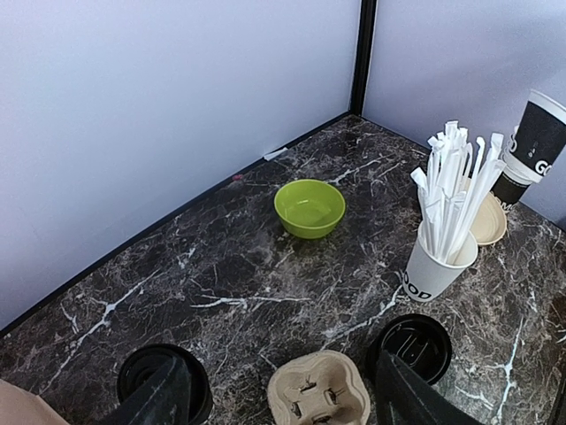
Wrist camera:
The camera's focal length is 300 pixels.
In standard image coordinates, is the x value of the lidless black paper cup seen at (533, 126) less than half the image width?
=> no
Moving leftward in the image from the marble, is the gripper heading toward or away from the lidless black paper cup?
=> away from
